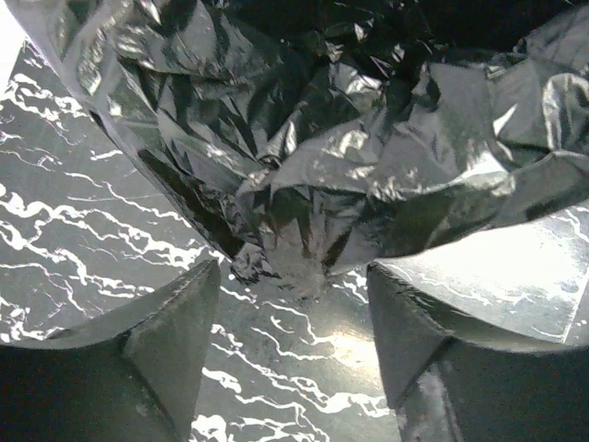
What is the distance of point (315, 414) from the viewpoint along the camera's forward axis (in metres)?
0.370

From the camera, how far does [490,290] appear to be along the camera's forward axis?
35.2 cm

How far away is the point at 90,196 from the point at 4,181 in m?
0.126

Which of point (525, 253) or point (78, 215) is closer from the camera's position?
point (525, 253)

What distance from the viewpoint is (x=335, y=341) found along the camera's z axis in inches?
14.63

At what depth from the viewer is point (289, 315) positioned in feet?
1.249

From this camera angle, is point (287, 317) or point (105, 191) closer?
point (287, 317)

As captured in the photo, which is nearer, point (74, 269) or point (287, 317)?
point (287, 317)

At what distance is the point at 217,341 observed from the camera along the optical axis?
0.391 metres

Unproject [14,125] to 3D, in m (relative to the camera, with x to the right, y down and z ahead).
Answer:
(-0.359, -0.126, 0.452)

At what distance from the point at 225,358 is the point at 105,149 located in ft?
0.933

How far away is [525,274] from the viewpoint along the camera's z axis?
0.348 meters

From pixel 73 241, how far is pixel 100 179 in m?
0.082

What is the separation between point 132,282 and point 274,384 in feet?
0.652

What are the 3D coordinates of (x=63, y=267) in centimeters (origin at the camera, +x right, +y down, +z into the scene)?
(-28.0, 5.2, 42.8)

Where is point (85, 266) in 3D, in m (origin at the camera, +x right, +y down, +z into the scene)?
(-0.251, 0.050, 0.423)

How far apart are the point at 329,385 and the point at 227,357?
0.367 feet

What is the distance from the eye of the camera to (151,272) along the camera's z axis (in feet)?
1.342

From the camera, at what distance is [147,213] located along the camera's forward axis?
1.361 ft

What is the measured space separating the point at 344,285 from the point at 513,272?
16.5cm

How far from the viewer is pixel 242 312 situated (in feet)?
1.276
